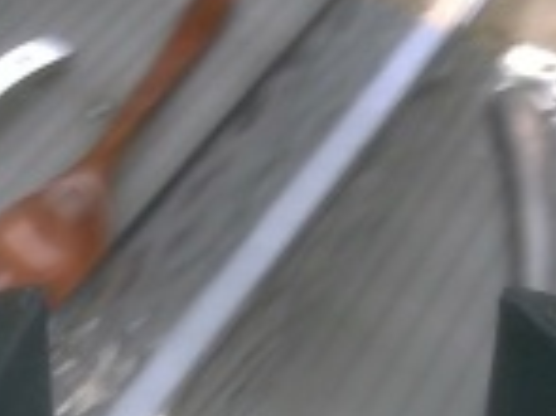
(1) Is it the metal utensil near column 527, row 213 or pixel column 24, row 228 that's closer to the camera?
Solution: pixel column 24, row 228
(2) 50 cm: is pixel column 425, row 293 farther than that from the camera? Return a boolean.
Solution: false
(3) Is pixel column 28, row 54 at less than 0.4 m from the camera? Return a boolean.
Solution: true
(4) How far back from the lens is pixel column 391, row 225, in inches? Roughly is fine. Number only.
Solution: 11
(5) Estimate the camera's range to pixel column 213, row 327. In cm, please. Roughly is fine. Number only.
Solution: 27
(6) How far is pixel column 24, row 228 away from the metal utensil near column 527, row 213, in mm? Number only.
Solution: 172
